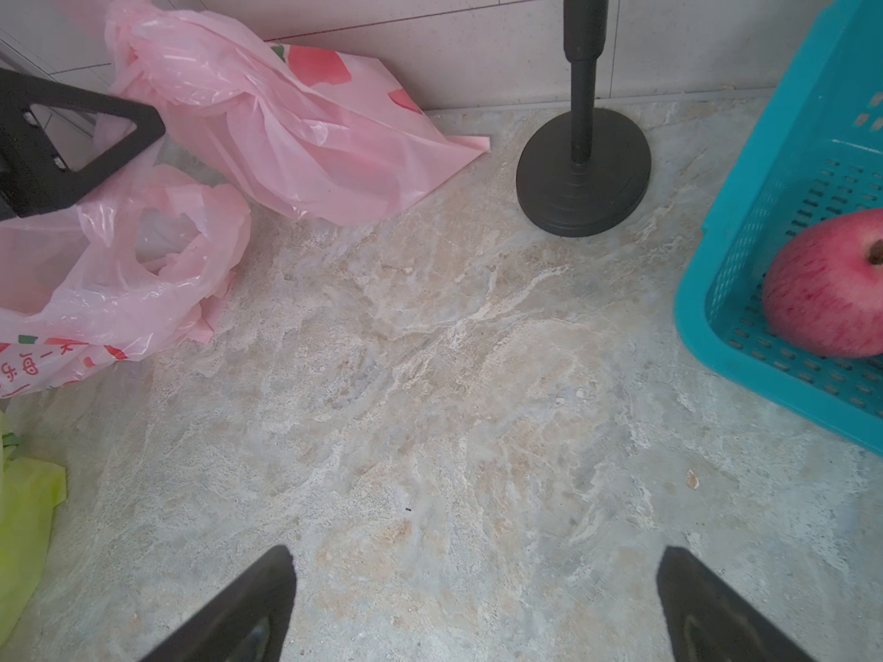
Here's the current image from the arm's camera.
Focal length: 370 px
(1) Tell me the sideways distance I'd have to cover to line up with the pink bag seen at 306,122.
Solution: Left 5.8 inches
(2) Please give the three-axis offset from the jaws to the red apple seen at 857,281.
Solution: Right 8.0 inches, up 1.1 inches, forward 5.2 inches
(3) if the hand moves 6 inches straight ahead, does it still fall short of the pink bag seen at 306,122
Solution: Yes
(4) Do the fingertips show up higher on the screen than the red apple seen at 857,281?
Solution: No
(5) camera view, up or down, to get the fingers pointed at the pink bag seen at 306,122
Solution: Up
